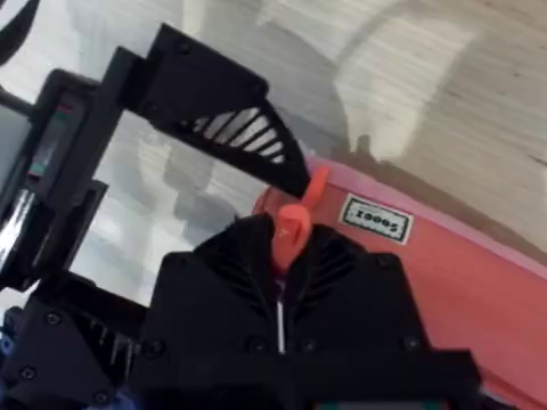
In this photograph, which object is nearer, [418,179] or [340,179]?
[340,179]

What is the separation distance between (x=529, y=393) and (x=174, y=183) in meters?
0.26

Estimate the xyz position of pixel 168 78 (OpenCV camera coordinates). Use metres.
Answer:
(-0.044, -0.053, 0.175)

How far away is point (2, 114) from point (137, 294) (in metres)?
0.26

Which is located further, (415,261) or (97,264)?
(97,264)

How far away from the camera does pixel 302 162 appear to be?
0.701 ft

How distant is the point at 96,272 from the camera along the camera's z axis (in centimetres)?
40.0

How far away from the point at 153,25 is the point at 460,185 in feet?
0.76

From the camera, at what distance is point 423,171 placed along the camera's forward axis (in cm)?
25.5

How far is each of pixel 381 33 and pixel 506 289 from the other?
156mm

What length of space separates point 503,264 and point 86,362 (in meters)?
0.21

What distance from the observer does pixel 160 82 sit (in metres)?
0.17

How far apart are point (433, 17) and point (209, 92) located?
13.7 centimetres

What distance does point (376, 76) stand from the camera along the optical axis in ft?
0.81

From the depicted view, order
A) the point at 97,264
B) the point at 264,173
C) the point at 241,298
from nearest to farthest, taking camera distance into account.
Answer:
the point at 241,298, the point at 264,173, the point at 97,264

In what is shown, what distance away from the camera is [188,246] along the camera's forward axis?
34.6 cm

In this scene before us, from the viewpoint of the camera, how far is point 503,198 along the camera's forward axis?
0.24 metres

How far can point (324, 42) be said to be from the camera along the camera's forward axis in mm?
254

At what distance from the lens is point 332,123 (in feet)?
0.88

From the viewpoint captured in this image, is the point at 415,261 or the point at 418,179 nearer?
the point at 415,261

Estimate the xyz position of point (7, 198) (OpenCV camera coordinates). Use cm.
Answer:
(-10.4, -0.2, 16.5)

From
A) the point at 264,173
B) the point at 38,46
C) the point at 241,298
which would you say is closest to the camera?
the point at 241,298

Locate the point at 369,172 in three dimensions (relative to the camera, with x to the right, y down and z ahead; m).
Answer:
(0.062, -0.021, 0.269)
